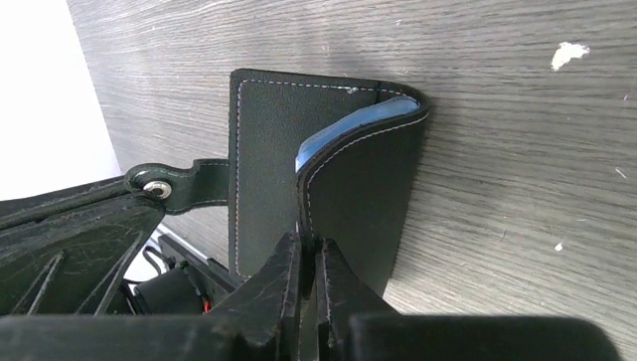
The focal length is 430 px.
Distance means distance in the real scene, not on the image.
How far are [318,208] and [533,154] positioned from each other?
0.073m

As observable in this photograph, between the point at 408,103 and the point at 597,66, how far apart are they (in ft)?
0.197

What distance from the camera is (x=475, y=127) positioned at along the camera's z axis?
155 mm

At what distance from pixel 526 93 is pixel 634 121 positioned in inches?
1.22

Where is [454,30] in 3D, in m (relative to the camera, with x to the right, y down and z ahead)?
(0.047, -0.052, 0.150)

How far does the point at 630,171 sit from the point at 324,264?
9.1cm

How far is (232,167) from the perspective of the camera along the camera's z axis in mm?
183

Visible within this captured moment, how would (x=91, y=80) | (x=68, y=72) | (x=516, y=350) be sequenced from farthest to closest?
(x=68, y=72)
(x=91, y=80)
(x=516, y=350)

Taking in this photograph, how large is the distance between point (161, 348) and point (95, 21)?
0.522 metres

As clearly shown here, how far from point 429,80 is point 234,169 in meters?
0.087

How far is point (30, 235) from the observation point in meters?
0.141

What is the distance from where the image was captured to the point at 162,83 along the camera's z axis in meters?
0.375

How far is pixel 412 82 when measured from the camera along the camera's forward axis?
0.170 m

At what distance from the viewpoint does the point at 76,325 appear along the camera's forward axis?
3.3 cm

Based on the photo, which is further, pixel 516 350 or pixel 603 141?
pixel 603 141

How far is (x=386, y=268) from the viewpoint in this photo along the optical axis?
0.665ft

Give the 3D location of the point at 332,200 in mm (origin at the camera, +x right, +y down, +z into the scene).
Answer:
(5, 7, 147)

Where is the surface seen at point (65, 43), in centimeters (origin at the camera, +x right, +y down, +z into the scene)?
(-34.9, -18.8, 59.5)

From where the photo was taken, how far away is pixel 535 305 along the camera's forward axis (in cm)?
15.9

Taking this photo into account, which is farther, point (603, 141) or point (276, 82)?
point (276, 82)

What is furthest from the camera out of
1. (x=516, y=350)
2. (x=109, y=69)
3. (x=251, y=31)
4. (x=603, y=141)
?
(x=109, y=69)

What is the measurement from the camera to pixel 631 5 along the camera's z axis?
110 mm

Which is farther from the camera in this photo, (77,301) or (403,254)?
(403,254)
